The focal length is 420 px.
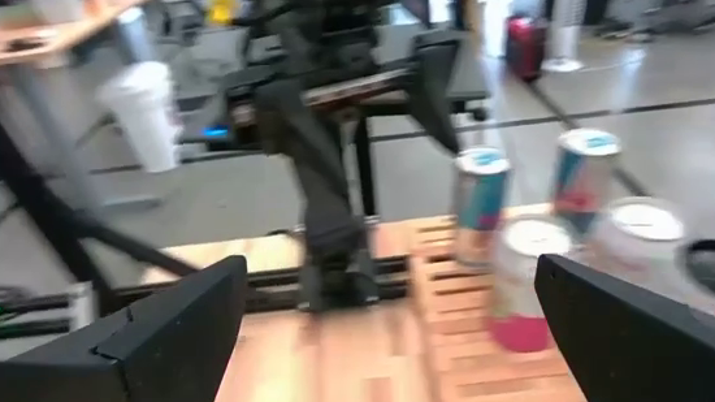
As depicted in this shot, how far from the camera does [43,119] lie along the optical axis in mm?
2092

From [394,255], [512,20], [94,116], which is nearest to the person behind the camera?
[394,255]

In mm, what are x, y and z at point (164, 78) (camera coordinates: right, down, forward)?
(-1176, -745, 2542)

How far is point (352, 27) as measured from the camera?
0.290 meters

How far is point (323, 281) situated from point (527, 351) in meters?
0.343

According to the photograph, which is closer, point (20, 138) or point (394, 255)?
point (20, 138)

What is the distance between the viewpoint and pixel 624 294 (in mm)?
80

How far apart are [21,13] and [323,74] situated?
2636mm

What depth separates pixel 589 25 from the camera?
408.3cm

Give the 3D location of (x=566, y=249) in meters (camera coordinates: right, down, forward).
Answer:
(0.161, 0.037, 0.324)

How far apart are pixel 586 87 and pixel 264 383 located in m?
3.272

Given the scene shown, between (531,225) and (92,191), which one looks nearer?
(531,225)

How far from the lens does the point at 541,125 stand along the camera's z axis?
8.904 feet

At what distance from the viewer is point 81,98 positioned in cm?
390.5

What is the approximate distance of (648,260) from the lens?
328 millimetres

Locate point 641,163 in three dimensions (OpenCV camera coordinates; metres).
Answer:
(1.537, -0.204, 2.263)

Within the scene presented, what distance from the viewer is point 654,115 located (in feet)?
8.720

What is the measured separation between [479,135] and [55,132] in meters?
2.401

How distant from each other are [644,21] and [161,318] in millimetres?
4976

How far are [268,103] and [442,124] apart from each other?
0.117 m

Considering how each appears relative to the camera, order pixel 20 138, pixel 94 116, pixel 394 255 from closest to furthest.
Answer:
1. pixel 20 138
2. pixel 394 255
3. pixel 94 116

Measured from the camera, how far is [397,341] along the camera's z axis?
1.985 feet

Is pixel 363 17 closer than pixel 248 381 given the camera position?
Yes
